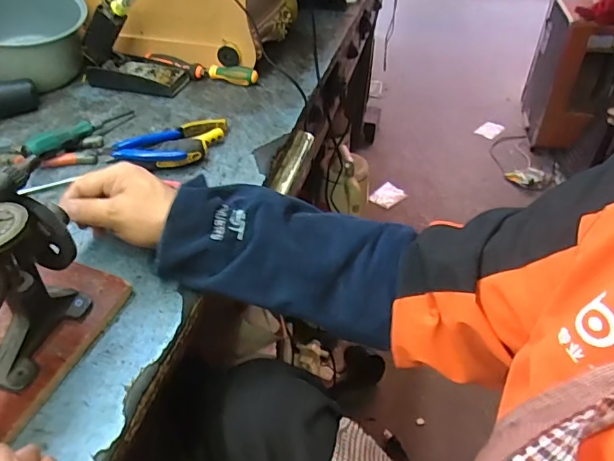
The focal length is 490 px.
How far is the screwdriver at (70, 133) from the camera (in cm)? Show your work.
Edges: (21, 147), (133, 115)
Real size across the view ≈ 16.2 cm
Size in pixels = sqrt((133 - 21)^2 + (147 - 115)^2) = 116 px
Depth = focal length * real size / size in pixels = 490 * 16.2 / 116 = 68.4 cm
